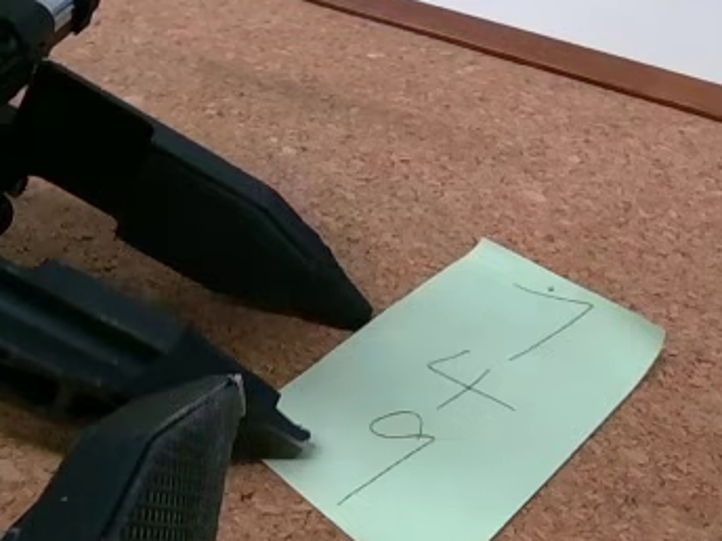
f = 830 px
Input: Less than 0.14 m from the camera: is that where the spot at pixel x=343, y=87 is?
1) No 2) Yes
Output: 1
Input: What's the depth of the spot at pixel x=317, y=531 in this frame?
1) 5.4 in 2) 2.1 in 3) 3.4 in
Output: 1
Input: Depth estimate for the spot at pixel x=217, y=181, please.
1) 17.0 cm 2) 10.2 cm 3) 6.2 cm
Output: 1
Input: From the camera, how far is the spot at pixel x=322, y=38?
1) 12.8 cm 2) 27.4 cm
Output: 2
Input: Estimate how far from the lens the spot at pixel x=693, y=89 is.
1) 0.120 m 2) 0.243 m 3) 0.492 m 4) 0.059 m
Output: 2
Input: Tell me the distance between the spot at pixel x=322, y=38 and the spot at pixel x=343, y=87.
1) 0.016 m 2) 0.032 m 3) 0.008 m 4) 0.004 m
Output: 2
